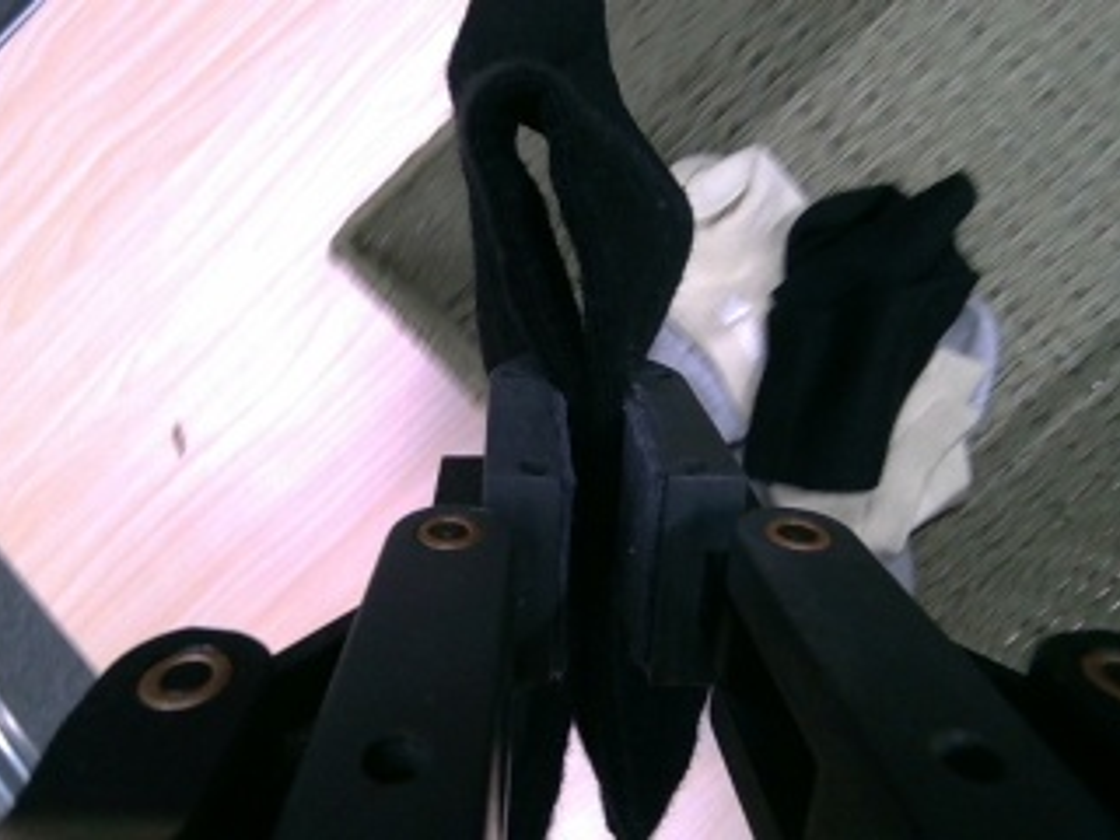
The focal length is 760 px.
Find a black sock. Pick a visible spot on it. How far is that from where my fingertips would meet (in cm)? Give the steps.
Where the fingertips would meet: pixel (596, 433), depth ≈ 11.2 cm
Black sock: pixel (869, 295), depth ≈ 28.0 cm
Forward = object depth - fingertip depth = 28.0 - 11.2 = 16.8 cm
Right of the fingertips ≈ 11.6 cm
Down from the fingertips ≈ -4.8 cm
Total distance = √(forward² + right² + down²) = √(16.8² + 11.6² + (-4.8)²) = 21.0 cm
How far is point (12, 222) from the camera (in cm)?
39.2
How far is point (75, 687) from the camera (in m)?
1.089
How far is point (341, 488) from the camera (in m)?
0.366
